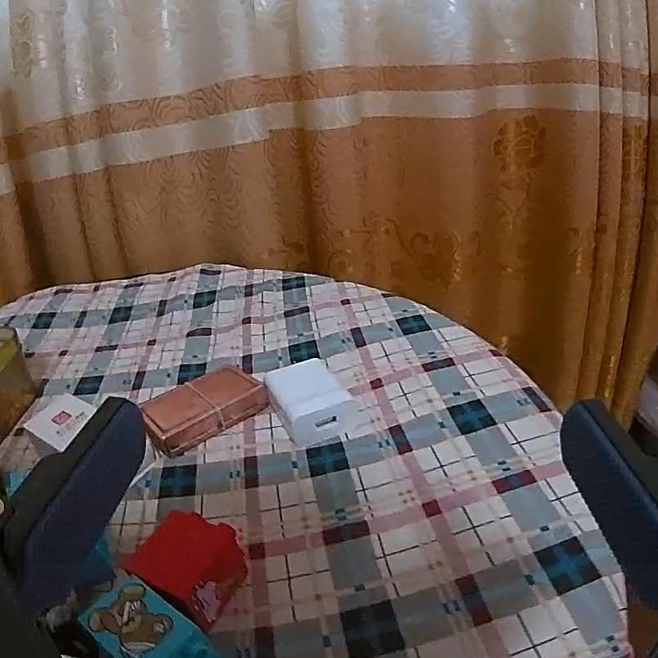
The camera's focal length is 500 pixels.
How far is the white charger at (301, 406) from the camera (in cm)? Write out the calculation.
Actual span ~ 4.0 cm
Edge pixels: (279, 419), (340, 384)
Span in pixels = sqrt((340 - 279)**2 + (419 - 384)**2) = 70 px
Depth = focal length * actual span / span in pixels = 500 * 4.0 / 70 = 28.6 cm
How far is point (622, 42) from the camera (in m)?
0.53
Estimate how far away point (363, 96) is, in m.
0.59
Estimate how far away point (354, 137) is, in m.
0.53
